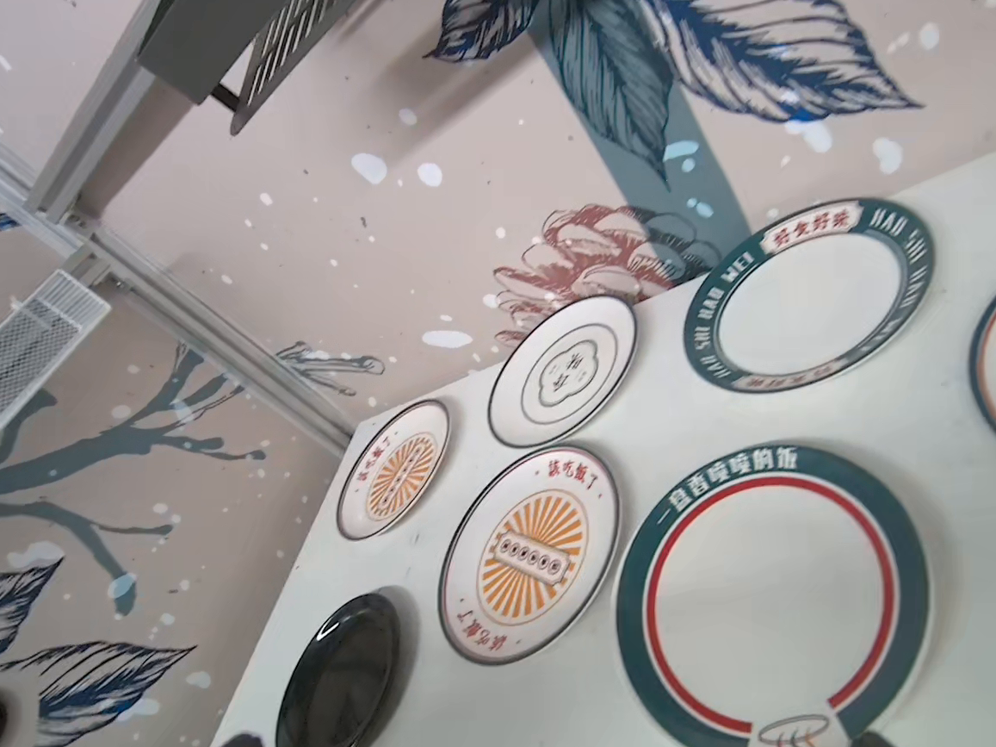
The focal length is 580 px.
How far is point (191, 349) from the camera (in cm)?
75.0
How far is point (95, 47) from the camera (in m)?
0.516
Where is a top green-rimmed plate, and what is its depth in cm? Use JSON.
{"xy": [813, 292], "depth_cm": 44.5}
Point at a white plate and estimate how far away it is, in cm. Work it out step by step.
Position in the image: (567, 364)
Edges: (497, 437), (629, 306)
Size in the image = √((629 − 497)² + (437 − 306)²) = 186 px
Actual size ≈ 18.0 cm
Distance = focal length × actual size ÷ size in the image = 580 × 18.0 ÷ 186 = 56.1 cm
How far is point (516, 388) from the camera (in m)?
0.623
